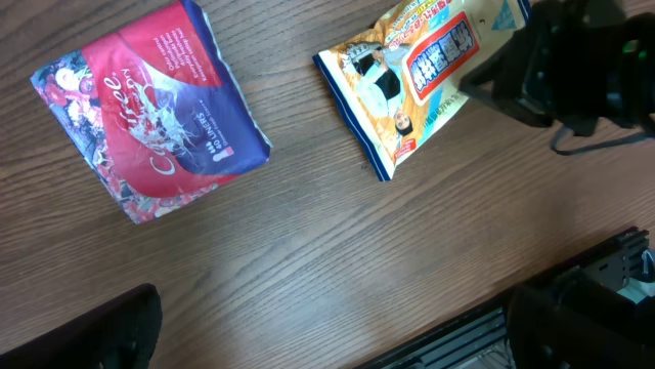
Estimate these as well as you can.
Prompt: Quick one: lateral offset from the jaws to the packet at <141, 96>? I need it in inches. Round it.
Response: About 5 in left.

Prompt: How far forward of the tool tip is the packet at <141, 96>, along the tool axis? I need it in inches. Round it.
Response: The packet at <141, 96>: 6 in.

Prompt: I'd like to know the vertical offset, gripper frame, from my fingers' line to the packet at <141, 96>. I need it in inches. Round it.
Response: It's 1 in up.

